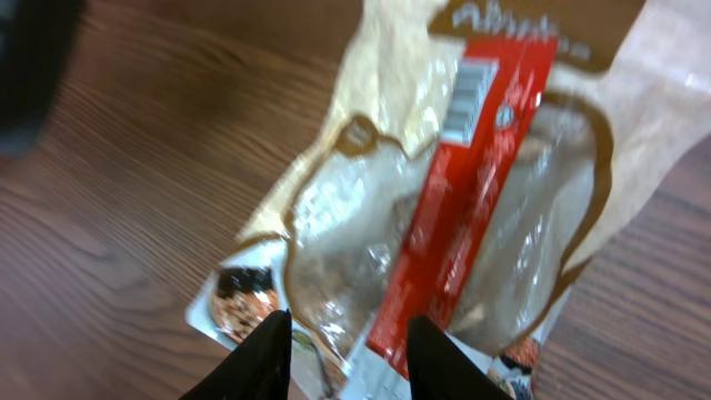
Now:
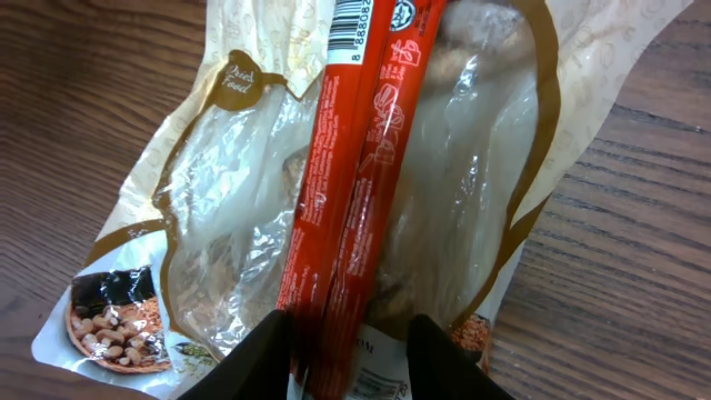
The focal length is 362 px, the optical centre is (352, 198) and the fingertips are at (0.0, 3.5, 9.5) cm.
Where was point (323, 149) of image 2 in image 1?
[433, 201]
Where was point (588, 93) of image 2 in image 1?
[634, 181]
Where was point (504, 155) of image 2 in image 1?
[563, 219]
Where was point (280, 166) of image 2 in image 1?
[388, 204]
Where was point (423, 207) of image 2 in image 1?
[499, 250]
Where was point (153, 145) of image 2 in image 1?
[287, 175]
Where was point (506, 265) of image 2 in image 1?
[556, 303]
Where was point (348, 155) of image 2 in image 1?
[453, 208]
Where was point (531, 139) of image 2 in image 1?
[585, 209]
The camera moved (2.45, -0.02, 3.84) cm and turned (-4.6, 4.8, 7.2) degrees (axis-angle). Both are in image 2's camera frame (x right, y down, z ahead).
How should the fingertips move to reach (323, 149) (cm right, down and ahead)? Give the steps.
Match in image 1: (433, 201)
Lens distortion: small
With the camera's turn undone = (433, 201) rotated by (4.6, -4.8, -7.2) degrees = (400, 164)
Shift in x = 400 - 323 = 77 px
Pixels from centre = 400 - 352 = 48 px
Depth = (focal length * move right - pixels from centre * move ahead) / shift = (362 * 2.45 - 48 * 3.84) / 77 = (886.9 - 184.32) / 77 = 702.58 / 77 = 9.1 cm
Right of the camera = (x - centre x) * depth / focal length = (323 - 352) * 9.1 / 362 = -0.7 cm
Down from the camera = (y - centre y) * depth / focal length = (149 - 198) * 9.1 / 362 = -1.2 cm
From the fingertips = (right, down, depth) - fingertips = (-0.7, -1.2, 9.1) - (0.0, 3.5, 9.5) = (-0.7, -4.7, -0.4) cm
Is that point where the fingertips would close? no
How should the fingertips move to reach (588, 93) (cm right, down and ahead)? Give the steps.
Match in image 1: (634, 181)
Lens distortion: small
With the camera's turn undone = (634, 181) rotated by (4.6, -4.8, -7.2) degrees = (585, 122)
Shift in y = 122 - 93 = 29 px
Pixels from centre = 122 - 198 = -76 px
Depth = (focal length * move down - pixels from centre * move ahead) / shift = (362 * (-0.02) - (-76) * 3.84) / 29 = (-7.24 - (-291.84)) / 29 = 284.6 / 29 = 9.8 cm
Right of the camera = (x - centre x) * depth / focal length = (588 - 352) * 9.8 / 362 = 6.4 cm
Down from the camera = (y - centre y) * depth / focal length = (93 - 198) * 9.8 / 362 = -2.8 cm
From the fingertips = (right, down, depth) - fingertips = (6.4, -2.8, 9.8) - (0.0, 3.5, 9.5) = (6.4, -6.3, 0.3) cm
Is that point where the fingertips would close? no
